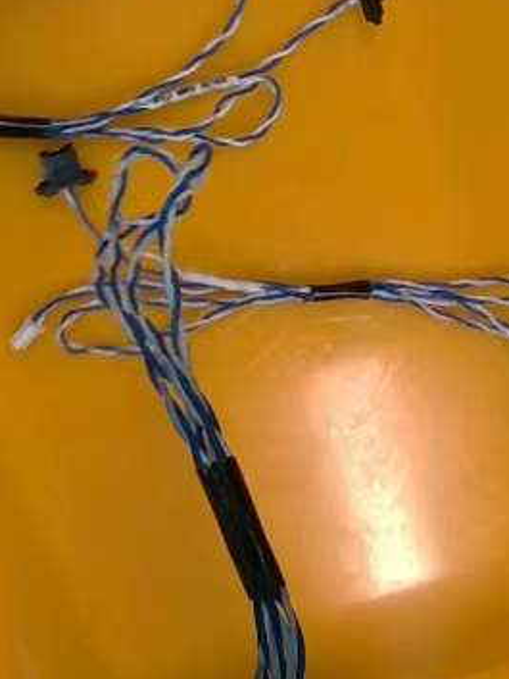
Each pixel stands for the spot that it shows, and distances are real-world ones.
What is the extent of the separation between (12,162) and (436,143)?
11.0 centimetres

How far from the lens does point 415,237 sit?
0.213m

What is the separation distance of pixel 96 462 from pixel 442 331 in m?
0.109

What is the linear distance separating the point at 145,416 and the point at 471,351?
99 mm

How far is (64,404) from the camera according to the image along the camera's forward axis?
0.214 metres

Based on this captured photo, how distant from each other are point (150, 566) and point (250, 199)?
11.7cm

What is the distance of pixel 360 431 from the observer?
23.1cm

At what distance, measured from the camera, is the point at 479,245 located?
217mm

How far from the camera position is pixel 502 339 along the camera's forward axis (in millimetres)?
228

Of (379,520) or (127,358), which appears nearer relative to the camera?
(127,358)

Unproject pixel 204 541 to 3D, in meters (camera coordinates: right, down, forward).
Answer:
(-0.016, 0.063, 0.236)

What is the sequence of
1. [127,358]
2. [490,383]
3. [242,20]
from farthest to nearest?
[490,383] > [127,358] > [242,20]

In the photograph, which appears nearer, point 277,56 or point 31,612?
point 277,56

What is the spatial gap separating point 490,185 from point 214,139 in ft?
0.257

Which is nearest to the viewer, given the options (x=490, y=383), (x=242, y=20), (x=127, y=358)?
(x=242, y=20)

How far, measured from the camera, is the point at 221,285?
8.13 inches

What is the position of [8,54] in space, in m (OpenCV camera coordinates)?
(-0.058, -0.067, 0.184)

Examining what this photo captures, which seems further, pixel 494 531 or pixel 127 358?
pixel 494 531

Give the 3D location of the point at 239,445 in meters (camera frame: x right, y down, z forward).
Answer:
(-0.004, 0.032, 0.226)

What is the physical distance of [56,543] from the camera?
22.8 cm

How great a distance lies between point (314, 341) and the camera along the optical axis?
0.718ft

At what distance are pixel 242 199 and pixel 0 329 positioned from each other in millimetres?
73

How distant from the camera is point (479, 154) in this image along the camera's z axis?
0.208 m
